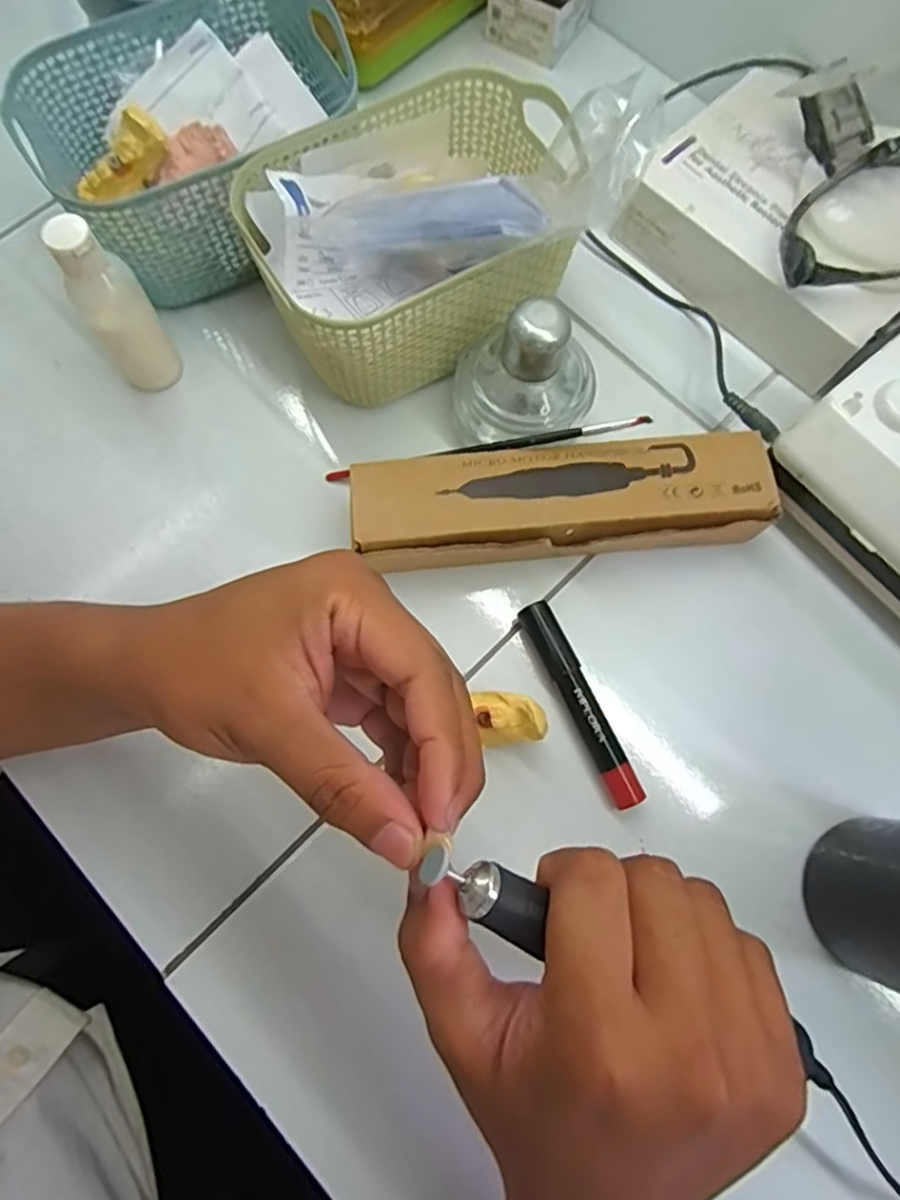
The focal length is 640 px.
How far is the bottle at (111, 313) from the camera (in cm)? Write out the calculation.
Edges: (55, 215), (165, 390)
Real size ≈ 10.7 cm
Size in pixels = √((165 - 55)² + (390 - 215)²) = 207 px
Depth = focal length × real size / size in pixels = 640 × 10.7 / 207 = 33.1 cm
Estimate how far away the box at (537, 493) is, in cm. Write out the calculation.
Edges: (350, 518), (775, 482)
Real size ≈ 22.6 cm
Size in pixels = √((775 - 350)² + (518 - 482)²) = 427 px
Depth = focal length × real size / size in pixels = 640 × 22.6 / 427 = 33.9 cm
